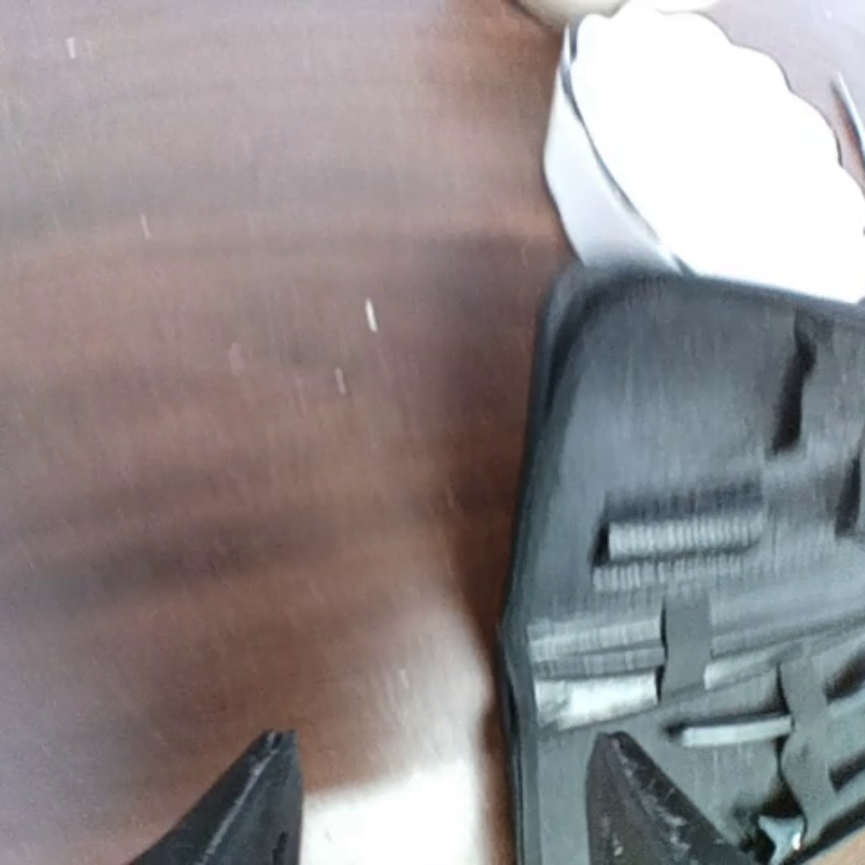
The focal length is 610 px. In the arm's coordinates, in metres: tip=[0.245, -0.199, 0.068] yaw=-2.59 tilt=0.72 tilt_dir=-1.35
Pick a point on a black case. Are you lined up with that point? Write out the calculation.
Black case: pixel (750, 458)
Where the gripper would land, going straight down: (382, 708)
Error right in the picture: about 0.094 m
Error up in the picture: about 0.064 m
Picture right, in the arm's axes = (cos(yaw), sin(yaw)) = (cos(-2.59), sin(-2.59)) = (-0.852, -0.524)
Picture up, in the arm's axes = (-sin(yaw), cos(yaw)) = (0.524, -0.852)
Move = error right * picture right + error up * picture up = 0.094 * (-0.852, -0.524) + 0.064 * (0.524, -0.852) = (-0.047, -0.104) m
Goal = tip + move = (0.245, -0.199) + (-0.047, -0.104) = (0.198, -0.303) m
Length of the move = sqrt((-0.047)^2 + (-0.104)^2) = 0.114 m
Lined up (within 0.02 m)? 0.114 >= 0.02, so no
